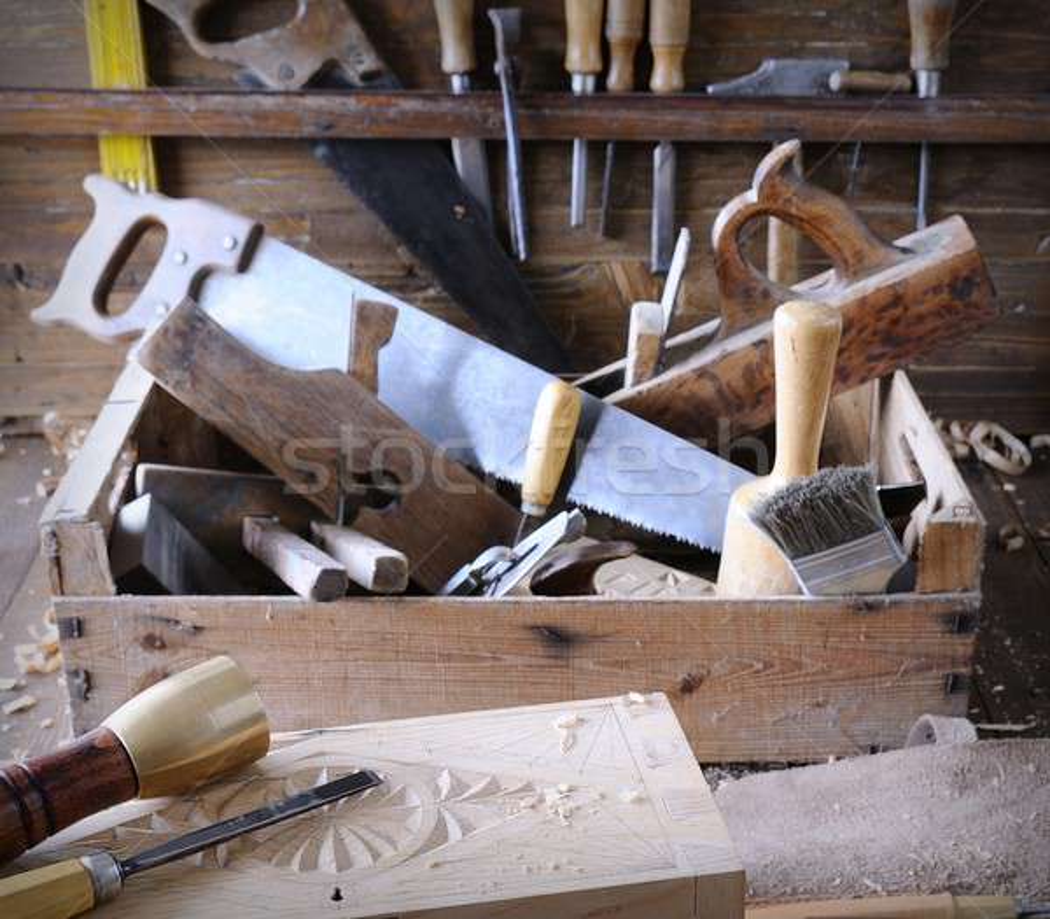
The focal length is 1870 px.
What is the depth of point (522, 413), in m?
1.35
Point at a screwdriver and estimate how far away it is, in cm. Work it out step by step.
Pixel: (548, 448)
Edges: (517, 543), (564, 382)
Size in pixels = √((564 - 517)² + (543 - 382)²) = 168 px
Actual size ≈ 11.3 cm
Depth = focal length × actual size / size in pixels = 1870 × 11.3 / 168 = 125.8 cm
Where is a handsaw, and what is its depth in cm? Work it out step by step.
Pixel: (412, 359)
Edges: (91, 228), (721, 506)
Size in pixels = √((721 - 91)² + (506 - 228)²) = 689 px
Actual size ≈ 51.8 cm
Depth = focal length × actual size / size in pixels = 1870 × 51.8 / 689 = 140.6 cm
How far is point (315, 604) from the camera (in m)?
1.20
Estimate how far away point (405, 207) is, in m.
1.67
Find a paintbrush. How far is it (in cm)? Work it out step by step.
Pixel: (832, 531)
Edges: (776, 491), (893, 575)
Size in pixels = √((893 - 776)² + (575 - 491)²) = 144 px
Actual size ≈ 8.8 cm
Depth = focal length × actual size / size in pixels = 1870 × 8.8 / 144 = 114.3 cm
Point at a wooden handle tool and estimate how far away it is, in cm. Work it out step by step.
Pixel: (795, 445)
Edges: (746, 596), (819, 305)
Size in pixels = √((819 - 746)² + (596 - 305)²) = 300 px
Actual size ≈ 19.0 cm
Depth = focal length × actual size / size in pixels = 1870 × 19.0 / 300 = 118.4 cm
